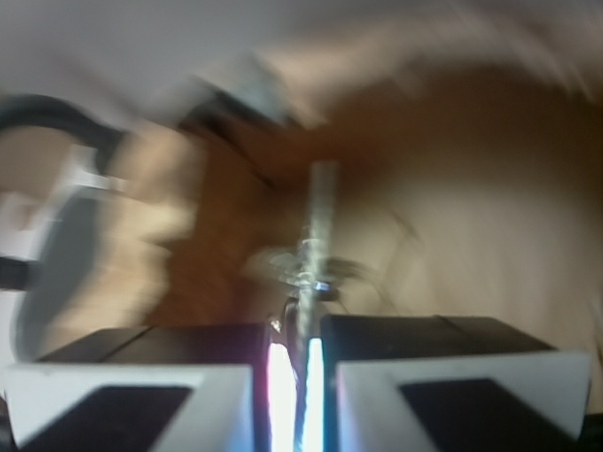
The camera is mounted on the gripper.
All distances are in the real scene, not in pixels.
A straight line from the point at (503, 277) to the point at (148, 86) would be 254 mm long.
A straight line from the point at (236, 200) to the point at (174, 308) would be 68 mm long.
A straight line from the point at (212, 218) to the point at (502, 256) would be 150 mm long.
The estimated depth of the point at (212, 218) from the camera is 171 mm.
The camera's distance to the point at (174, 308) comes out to 166 mm.
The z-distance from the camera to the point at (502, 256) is 160 mm.
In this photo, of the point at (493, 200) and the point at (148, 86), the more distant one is the point at (148, 86).
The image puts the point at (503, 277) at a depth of 157 mm.
